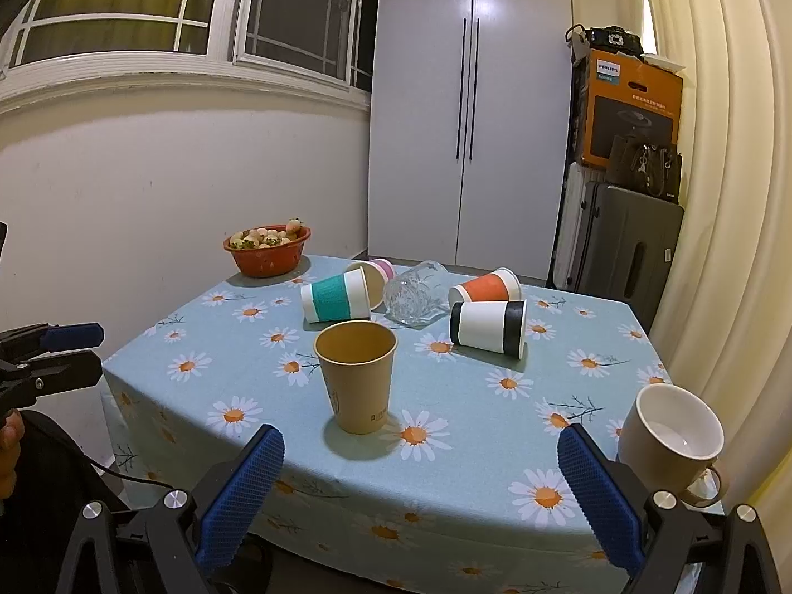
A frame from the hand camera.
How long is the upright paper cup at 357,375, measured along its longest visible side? About 10.1 centimeters
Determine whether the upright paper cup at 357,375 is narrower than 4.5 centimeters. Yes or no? No
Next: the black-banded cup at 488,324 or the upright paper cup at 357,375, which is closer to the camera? The upright paper cup
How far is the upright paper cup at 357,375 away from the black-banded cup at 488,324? About 19.6 centimeters
